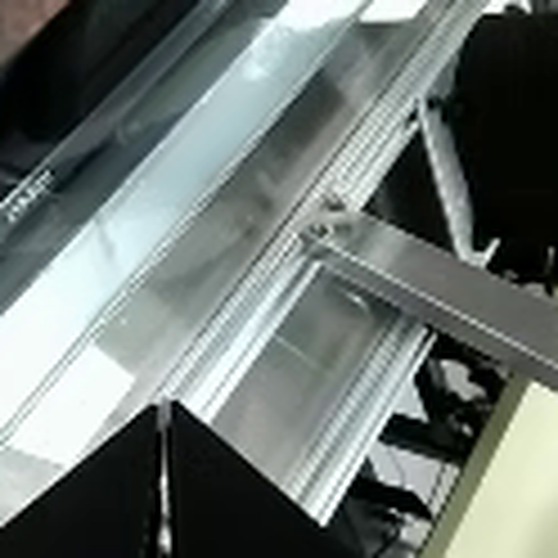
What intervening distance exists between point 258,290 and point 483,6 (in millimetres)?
246

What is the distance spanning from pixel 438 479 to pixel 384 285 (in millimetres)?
275

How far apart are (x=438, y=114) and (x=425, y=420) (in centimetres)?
20.6

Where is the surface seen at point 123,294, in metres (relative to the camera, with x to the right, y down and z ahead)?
(-0.065, 0.007, 0.454)

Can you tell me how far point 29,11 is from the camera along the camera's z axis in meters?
0.407

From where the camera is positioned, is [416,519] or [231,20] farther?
[416,519]

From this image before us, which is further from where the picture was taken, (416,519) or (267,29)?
(416,519)

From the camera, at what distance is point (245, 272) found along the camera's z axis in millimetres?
528

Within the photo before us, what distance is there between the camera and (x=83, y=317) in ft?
1.428

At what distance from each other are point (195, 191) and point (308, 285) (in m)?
0.090

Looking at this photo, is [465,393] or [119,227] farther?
[465,393]

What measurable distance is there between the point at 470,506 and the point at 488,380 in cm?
9.9

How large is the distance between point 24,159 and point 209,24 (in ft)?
0.407

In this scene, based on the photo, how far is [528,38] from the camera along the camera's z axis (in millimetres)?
614

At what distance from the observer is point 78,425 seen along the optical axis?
0.444m

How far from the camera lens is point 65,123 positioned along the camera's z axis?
43.6 cm

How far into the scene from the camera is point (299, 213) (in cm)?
54.6

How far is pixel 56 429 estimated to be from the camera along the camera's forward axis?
1.423ft

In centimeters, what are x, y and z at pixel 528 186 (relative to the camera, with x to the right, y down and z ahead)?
(14.2, -5.3, 63.9)

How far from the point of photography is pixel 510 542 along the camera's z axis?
29.91 inches

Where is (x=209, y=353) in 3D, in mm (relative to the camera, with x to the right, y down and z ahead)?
(-32, 34, 499)
